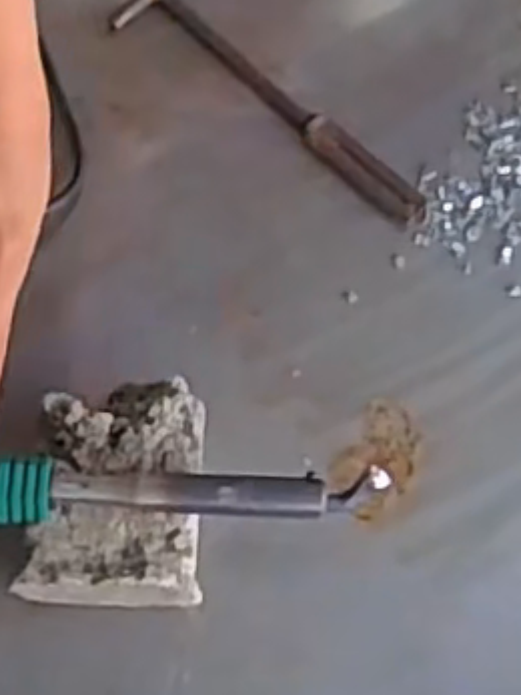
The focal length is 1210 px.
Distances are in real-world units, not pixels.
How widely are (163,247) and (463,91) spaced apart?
8.38 inches

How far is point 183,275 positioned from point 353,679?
0.742 feet

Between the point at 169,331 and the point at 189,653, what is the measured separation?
16.4cm

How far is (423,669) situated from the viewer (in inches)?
24.39

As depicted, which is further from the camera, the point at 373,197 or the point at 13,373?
the point at 373,197

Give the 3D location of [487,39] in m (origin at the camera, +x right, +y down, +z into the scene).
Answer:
(0.145, -0.195, 0.750)

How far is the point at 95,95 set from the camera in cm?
71.0

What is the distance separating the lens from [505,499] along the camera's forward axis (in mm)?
654

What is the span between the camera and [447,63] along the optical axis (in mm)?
740

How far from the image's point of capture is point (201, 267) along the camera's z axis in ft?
2.233

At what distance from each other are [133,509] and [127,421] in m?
0.042

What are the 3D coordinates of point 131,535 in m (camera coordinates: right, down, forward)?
(-0.059, 0.083, 0.566)

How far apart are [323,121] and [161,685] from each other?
321mm

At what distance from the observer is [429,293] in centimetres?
68.8

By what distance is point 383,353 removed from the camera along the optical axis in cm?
67.5

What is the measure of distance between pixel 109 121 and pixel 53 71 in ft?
0.160

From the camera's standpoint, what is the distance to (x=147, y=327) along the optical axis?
0.665 meters

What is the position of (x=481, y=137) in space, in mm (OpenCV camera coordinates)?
(134, -127, 723)

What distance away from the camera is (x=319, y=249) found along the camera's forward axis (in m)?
0.690
